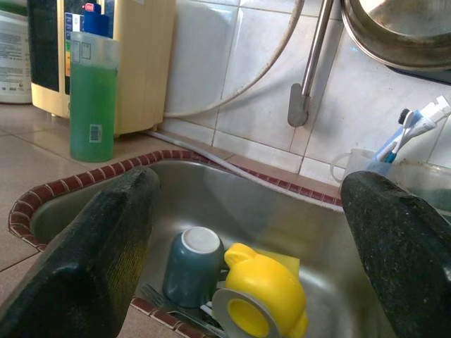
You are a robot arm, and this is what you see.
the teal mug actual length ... 4.4 inches.
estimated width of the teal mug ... 3.0 inches.
